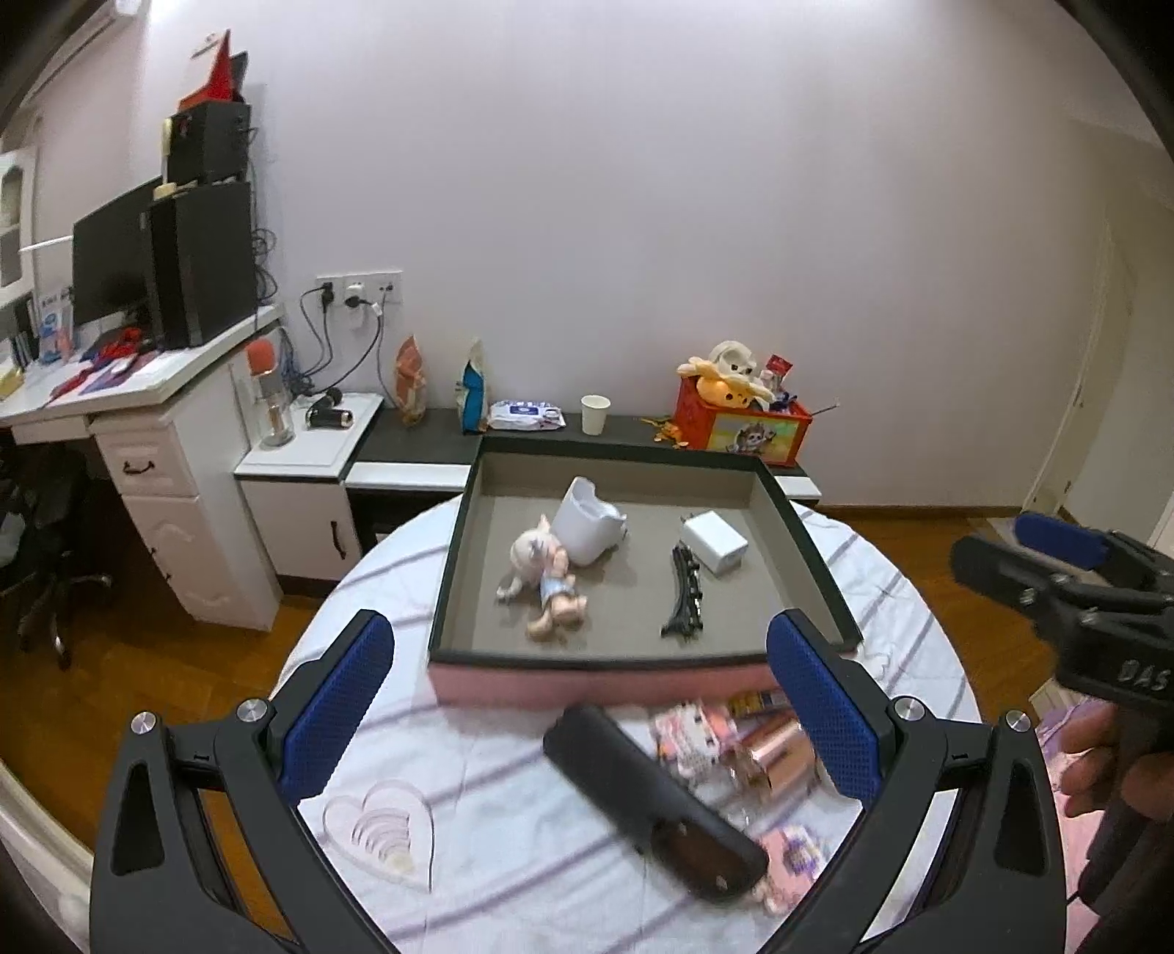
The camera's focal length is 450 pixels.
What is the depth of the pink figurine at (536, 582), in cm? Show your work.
Real size ≈ 7.0 cm
Opposite edges: (513, 543), (562, 626)
Apparent size = √((562 - 513)² + (626 - 543)²) = 96 px
Depth = focal length · real size / apparent size = 450 · 7.0 / 96 = 32.8 cm
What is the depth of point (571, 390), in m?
1.27
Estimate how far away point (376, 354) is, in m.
1.13
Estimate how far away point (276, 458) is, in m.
0.91
